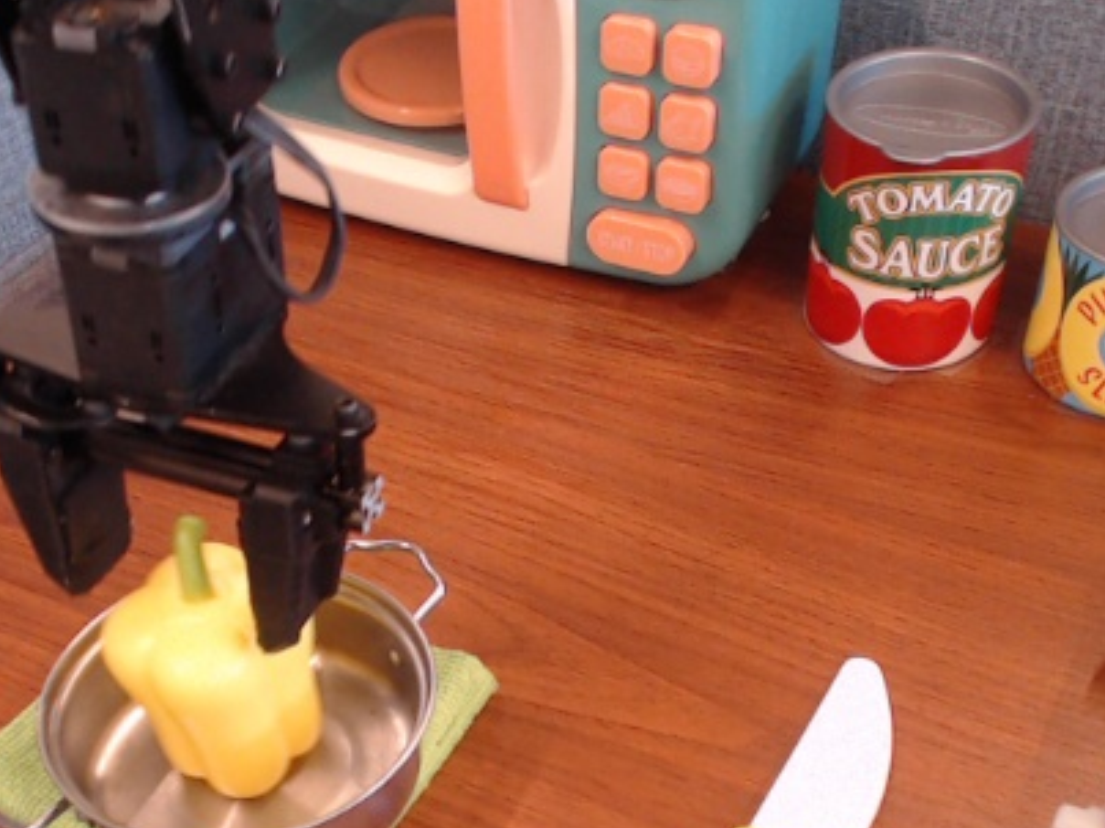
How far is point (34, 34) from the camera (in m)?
0.309
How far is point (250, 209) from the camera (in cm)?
35.8
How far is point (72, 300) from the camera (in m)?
0.349
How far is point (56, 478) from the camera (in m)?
0.388
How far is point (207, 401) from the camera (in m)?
0.357
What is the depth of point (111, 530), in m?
0.418
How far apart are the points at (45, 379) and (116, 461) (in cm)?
2.4
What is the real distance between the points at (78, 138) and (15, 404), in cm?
7.9
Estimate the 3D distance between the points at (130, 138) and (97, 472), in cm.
10.6
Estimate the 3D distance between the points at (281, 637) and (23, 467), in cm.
7.1
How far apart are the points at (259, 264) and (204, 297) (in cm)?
2.3
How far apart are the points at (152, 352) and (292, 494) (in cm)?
4.1
